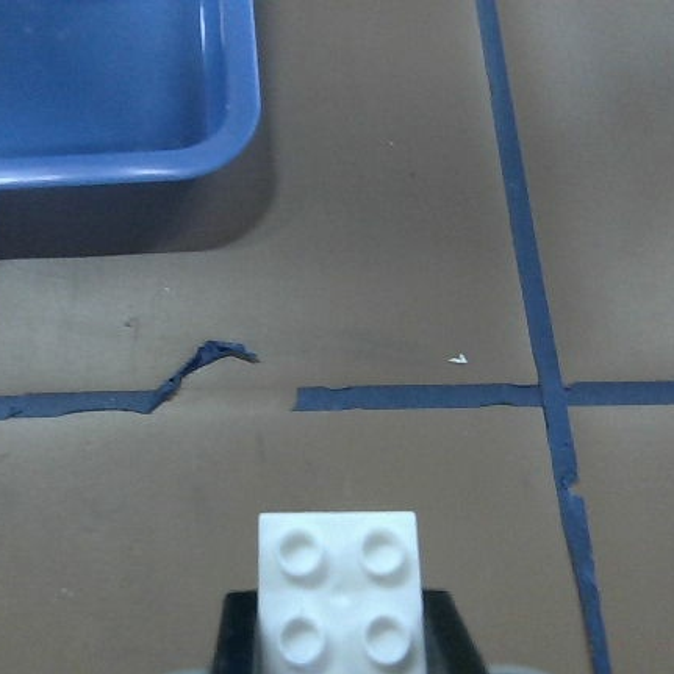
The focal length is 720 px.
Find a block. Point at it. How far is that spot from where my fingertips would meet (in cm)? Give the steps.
Where the fingertips would meet: at (338, 642), depth ≈ 16.0 cm
Block: at (340, 582), depth ≈ 14.7 cm
Ahead = object depth - fingertip depth = 14.7 - 16.0 = -1.3 cm
Right of the fingertips ≈ -0.1 cm
Down from the fingertips ≈ -1.7 cm
Total distance = √(ahead² + right² + down²) = √((-1.3)² + (-0.1)² + (-1.7)²) = 2.1 cm
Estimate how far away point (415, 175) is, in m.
0.330
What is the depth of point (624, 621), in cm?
26.3
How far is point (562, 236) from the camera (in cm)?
31.8
